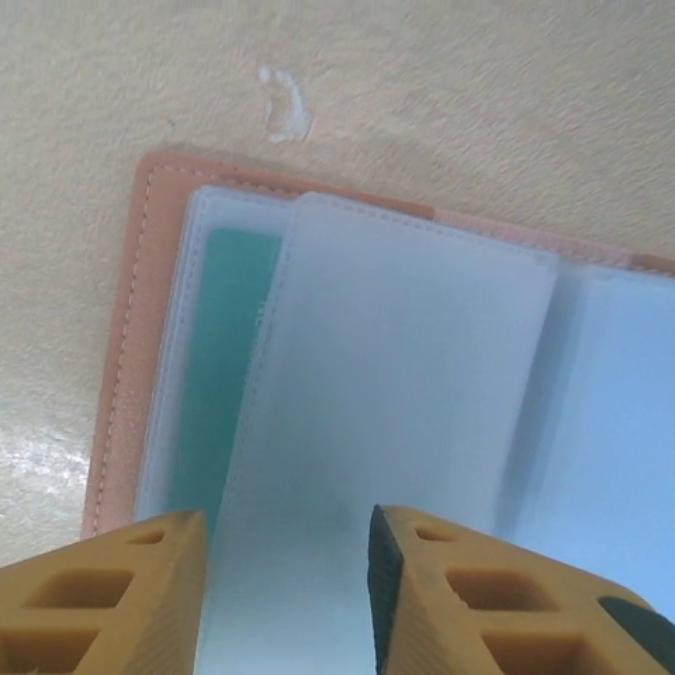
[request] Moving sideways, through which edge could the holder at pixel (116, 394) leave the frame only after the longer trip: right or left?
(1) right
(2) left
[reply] 1
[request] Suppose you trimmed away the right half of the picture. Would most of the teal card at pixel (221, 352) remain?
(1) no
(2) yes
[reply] 2
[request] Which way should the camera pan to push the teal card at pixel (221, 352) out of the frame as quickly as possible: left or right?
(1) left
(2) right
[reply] 2
